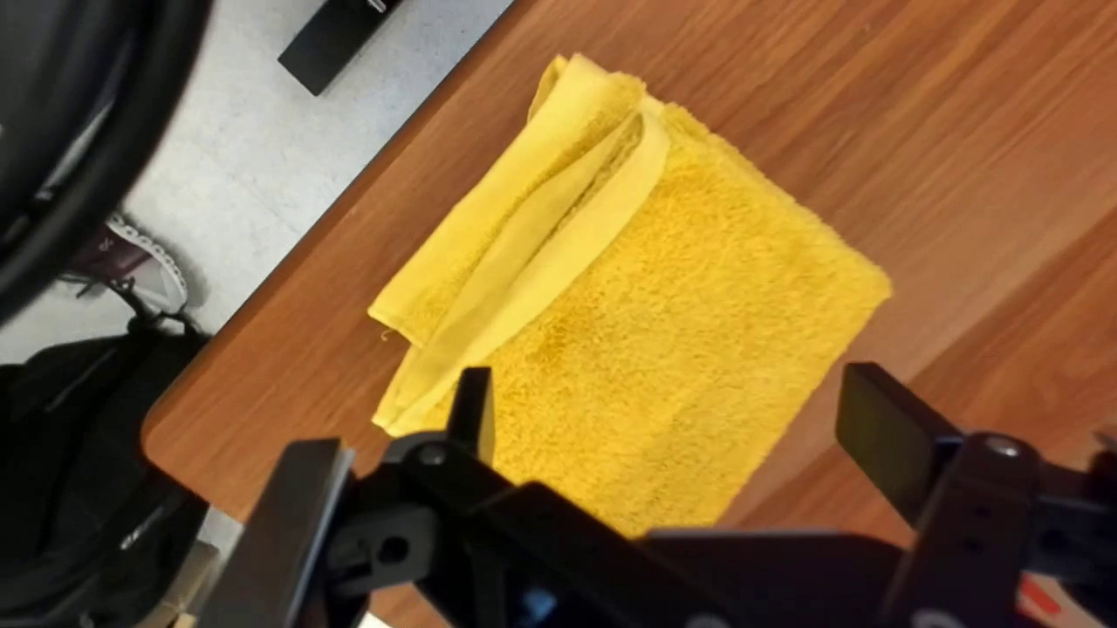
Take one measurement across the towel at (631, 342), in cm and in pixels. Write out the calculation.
Physical size ≈ 18.3 cm
Endpoints: (453, 209), (771, 447)
Size in pixels = √((771 - 453)² + (447 - 209)²) = 397 px
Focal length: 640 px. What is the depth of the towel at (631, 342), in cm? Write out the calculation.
Distance = focal length × physical size / size in pixels = 640 × 18.3 / 397 = 29.5 cm
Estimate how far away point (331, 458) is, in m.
0.108
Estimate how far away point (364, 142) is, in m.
0.996
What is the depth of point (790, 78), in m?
0.265
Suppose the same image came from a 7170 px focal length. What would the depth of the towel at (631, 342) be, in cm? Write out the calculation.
Distance = focal length × physical size / size in pixels = 7170 × 18.3 / 397 = 330.5 cm
